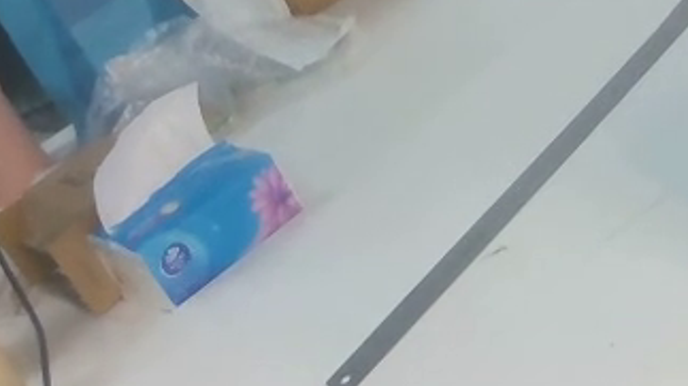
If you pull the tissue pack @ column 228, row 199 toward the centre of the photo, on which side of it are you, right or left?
right
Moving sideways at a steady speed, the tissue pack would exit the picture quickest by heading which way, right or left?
left
